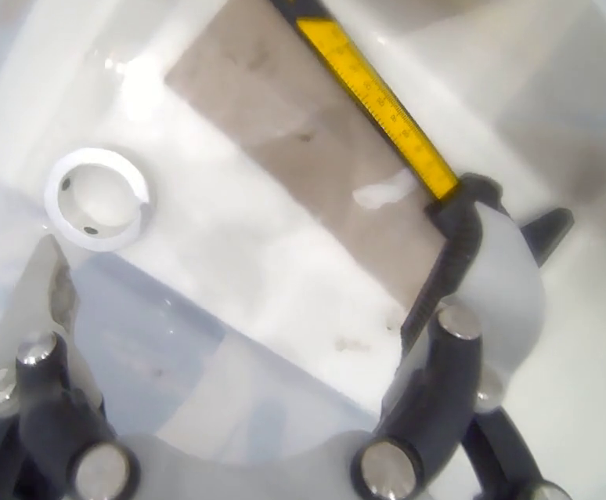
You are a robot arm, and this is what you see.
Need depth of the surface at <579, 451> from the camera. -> 0.313 m.
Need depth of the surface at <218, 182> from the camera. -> 0.182 m.
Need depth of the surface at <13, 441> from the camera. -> 0.071 m.
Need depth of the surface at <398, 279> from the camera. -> 0.222 m.
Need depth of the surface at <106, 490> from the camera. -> 0.054 m.
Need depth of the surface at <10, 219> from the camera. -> 0.169 m.
